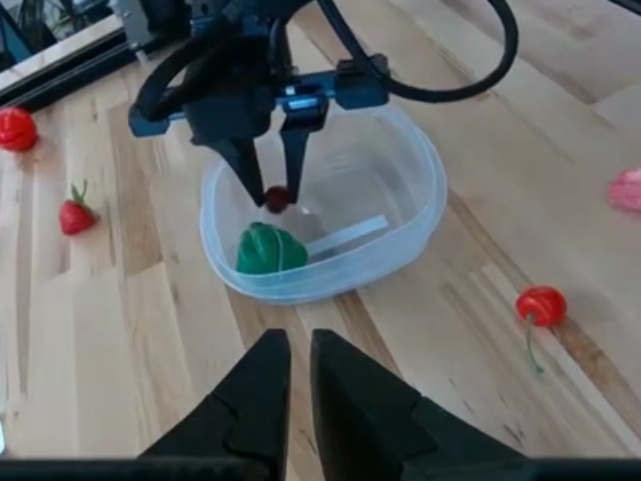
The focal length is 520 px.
The estimated depth of the strawberry @ (x=76, y=214) from the camera is 49 cm.
The red tomato @ (x=539, y=302) lies roughly 24 cm from the fingertips.
To line up with the strawberry @ (x=76, y=214), the gripper must shift left.
